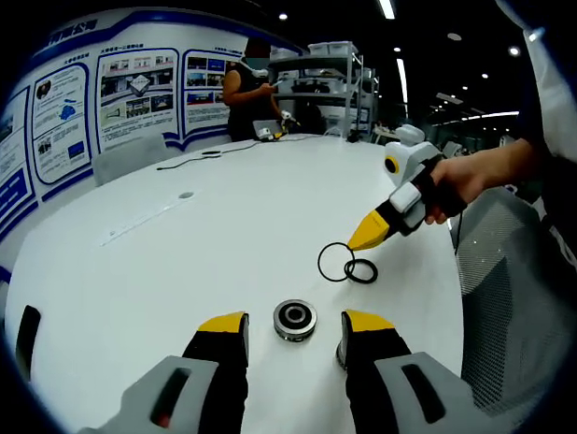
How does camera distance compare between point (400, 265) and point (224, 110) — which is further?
point (224, 110)

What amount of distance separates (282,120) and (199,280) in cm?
165.0

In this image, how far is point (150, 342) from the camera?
0.452 ft

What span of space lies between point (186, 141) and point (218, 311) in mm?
2341

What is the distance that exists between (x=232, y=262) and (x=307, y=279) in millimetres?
105

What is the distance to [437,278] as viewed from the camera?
0.223 metres

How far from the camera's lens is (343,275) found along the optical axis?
0.790 feet

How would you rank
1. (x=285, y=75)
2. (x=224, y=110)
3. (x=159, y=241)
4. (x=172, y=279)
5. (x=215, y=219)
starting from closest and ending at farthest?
(x=172, y=279) < (x=159, y=241) < (x=215, y=219) < (x=224, y=110) < (x=285, y=75)

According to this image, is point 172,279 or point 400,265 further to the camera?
point 400,265

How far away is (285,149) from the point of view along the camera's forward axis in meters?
0.981

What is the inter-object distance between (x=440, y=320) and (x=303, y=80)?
2.727 meters

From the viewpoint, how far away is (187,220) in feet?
1.161

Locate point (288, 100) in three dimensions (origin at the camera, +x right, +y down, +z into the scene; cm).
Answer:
(-1.4, -185.4, 278.2)

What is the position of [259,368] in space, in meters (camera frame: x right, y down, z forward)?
(-0.027, 0.133, 0.136)

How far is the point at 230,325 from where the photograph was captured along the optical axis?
8.6cm

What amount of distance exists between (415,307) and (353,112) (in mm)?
3118

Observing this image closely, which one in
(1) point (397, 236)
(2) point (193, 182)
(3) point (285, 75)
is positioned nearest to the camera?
(1) point (397, 236)

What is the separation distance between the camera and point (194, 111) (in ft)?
6.189

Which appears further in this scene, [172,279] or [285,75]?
[285,75]

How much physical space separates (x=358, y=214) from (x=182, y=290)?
33.5cm

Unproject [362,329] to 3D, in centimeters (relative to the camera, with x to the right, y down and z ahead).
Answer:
(3.7, 5.5, 8.2)

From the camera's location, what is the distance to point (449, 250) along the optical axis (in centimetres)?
27.8

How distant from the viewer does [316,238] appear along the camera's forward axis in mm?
312
